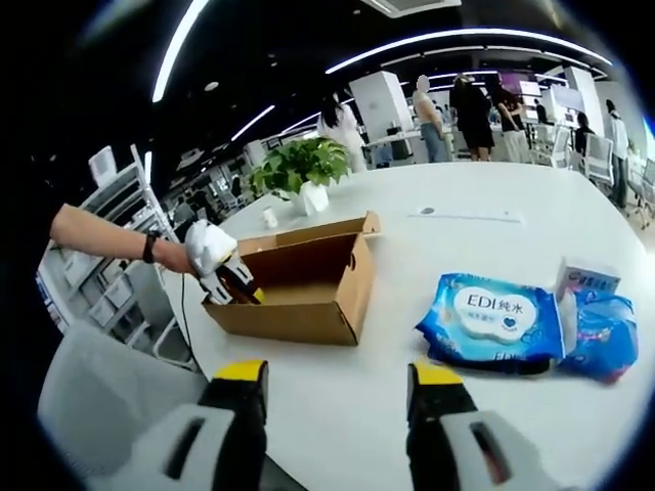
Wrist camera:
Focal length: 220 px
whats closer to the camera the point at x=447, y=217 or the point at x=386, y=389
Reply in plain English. The point at x=386, y=389 is nearer.
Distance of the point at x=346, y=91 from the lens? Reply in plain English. About 449.7 centimetres.
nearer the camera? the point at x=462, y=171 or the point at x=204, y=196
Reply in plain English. The point at x=462, y=171 is the nearer one.
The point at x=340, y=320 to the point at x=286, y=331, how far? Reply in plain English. Somewhere around 10.4 centimetres.
